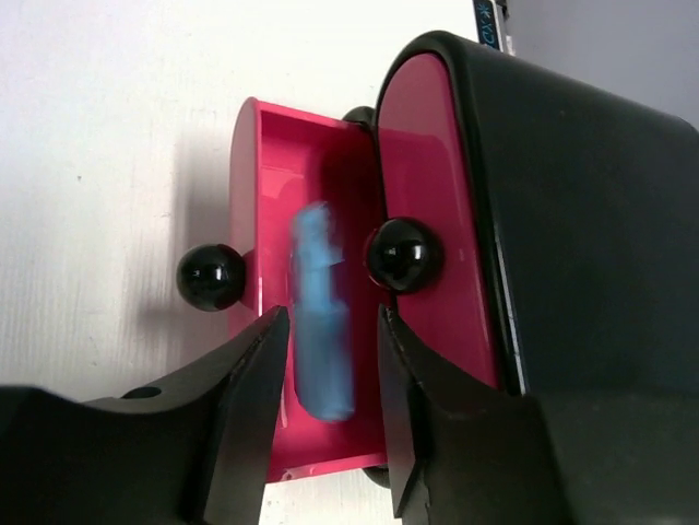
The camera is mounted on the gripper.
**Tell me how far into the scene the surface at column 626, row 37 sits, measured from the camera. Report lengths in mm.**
The depth is 414 millimetres.

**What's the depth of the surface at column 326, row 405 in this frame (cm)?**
Approximately 20.3 centimetres.

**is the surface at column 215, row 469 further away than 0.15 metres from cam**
No

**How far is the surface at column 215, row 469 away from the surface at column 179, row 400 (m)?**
Roughly 0.013 metres in a straight line.

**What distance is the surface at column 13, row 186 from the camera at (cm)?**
It's 24.0 centimetres away.

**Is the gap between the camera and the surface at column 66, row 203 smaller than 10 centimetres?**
No

